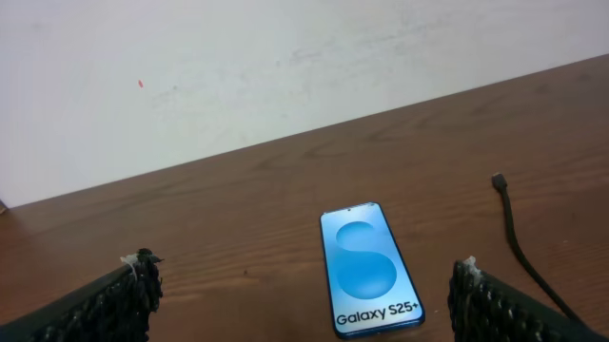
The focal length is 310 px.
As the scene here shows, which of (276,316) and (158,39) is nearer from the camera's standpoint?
(276,316)

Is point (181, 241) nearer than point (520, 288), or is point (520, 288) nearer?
point (520, 288)

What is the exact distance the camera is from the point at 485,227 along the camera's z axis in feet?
1.034

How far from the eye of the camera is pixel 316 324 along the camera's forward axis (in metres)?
0.265

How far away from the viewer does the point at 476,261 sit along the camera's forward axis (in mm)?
283

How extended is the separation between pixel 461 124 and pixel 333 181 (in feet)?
0.808

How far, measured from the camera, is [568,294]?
241mm

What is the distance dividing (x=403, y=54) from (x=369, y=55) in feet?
0.218

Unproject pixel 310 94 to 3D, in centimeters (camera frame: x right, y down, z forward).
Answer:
(0.7, -14.5, 58.2)

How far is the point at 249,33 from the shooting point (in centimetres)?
52.0

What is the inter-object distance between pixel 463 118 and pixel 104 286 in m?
0.568

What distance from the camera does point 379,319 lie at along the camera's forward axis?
0.814 ft

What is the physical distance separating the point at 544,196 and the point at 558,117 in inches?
8.33

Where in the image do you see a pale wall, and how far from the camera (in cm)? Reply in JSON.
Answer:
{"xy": [284, 66], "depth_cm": 55.2}

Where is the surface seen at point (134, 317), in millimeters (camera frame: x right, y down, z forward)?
(-49, 42, 87)

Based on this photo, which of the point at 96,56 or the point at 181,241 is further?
the point at 96,56

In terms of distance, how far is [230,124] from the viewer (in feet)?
1.925

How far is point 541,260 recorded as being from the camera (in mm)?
269
